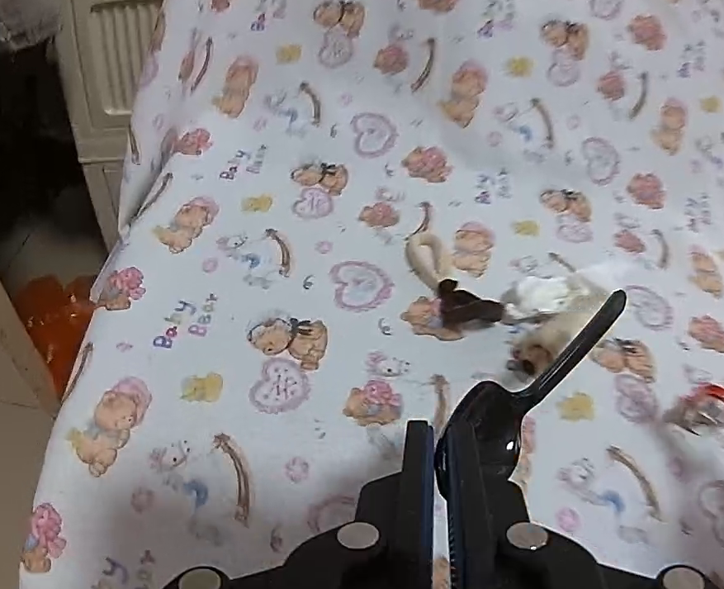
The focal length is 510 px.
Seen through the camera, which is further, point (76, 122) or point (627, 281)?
point (76, 122)

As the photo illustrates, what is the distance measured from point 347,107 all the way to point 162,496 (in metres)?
0.274

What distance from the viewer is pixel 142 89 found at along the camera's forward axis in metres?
0.294

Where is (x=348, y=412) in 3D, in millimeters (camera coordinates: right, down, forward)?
(-6, 49, 209)

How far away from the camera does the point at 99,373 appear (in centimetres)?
21.1

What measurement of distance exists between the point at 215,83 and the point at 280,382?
24.3cm

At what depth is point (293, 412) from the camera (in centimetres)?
20.7

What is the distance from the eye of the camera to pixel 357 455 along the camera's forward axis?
0.195 metres

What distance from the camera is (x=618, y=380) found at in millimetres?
224

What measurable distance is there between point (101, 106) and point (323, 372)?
52.3 cm

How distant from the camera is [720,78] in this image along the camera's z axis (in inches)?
12.23

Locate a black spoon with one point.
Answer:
(550, 372)

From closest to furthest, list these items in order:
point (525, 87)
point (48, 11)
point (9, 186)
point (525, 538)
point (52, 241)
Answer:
point (525, 538) < point (525, 87) < point (48, 11) < point (52, 241) < point (9, 186)

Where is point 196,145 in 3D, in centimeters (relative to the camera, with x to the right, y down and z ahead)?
(-11.6, -10.1, 32.7)

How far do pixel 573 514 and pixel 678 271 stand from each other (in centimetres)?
19.7

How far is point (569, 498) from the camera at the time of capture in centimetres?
18.1

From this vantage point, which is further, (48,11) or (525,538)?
(48,11)

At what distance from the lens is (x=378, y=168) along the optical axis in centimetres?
33.1
